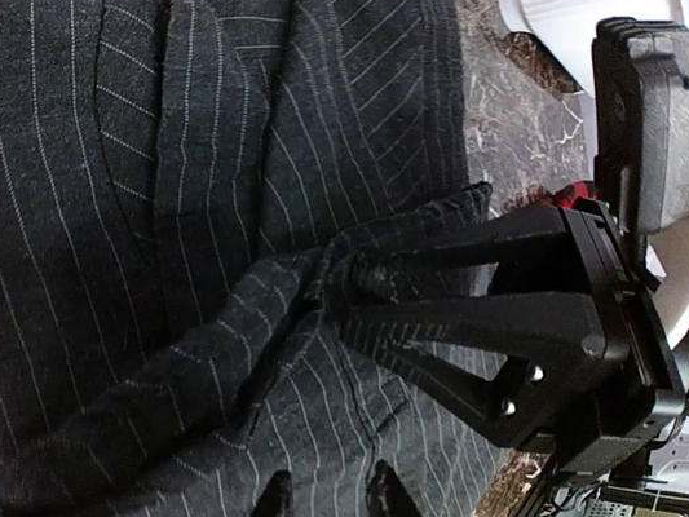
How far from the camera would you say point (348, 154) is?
18.4 centimeters
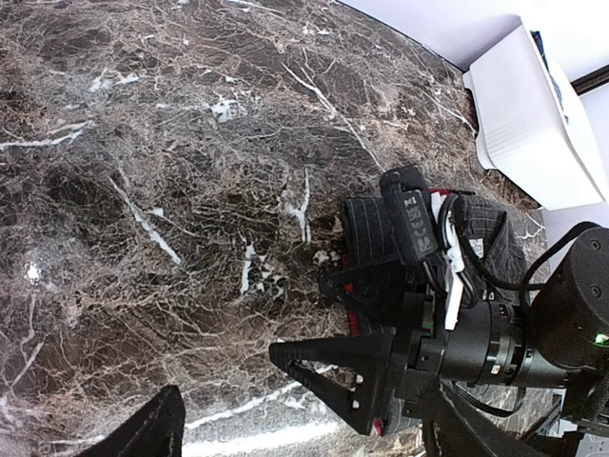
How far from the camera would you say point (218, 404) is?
22.0 centimeters
